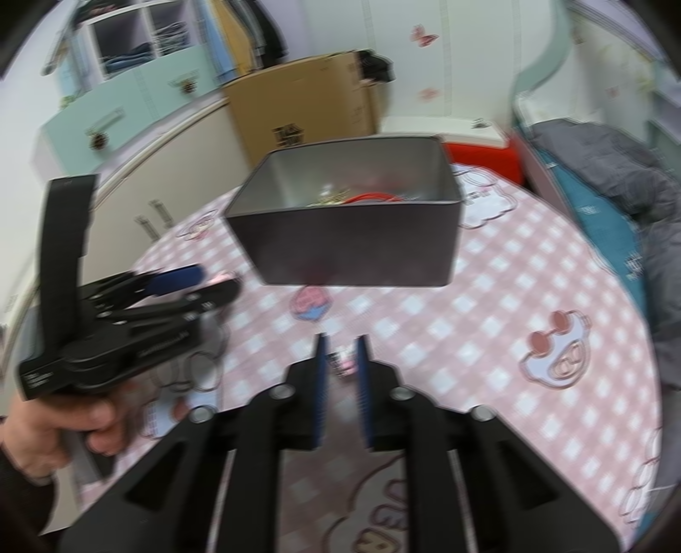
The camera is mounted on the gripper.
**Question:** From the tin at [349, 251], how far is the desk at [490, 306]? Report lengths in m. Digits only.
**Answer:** 0.098

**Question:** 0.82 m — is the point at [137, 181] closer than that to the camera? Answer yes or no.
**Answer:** Yes

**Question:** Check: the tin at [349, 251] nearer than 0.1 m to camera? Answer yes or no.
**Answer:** No

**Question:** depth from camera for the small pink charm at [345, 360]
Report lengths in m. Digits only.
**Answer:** 0.143

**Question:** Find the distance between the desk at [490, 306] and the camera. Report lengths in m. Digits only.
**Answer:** 0.150

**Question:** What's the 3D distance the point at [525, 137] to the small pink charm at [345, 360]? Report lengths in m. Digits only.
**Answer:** 1.381

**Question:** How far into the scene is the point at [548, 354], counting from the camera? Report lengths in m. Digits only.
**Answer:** 0.119

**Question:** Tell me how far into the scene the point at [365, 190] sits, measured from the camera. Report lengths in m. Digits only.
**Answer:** 0.224

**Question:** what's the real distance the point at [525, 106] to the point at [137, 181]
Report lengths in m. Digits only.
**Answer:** 1.658

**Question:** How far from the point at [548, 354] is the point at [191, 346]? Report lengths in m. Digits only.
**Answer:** 0.208

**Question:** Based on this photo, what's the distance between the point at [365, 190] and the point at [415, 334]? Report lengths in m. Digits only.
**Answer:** 0.136

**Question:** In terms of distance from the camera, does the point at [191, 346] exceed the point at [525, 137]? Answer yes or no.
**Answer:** No

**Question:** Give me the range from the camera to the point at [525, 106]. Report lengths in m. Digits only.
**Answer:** 0.868

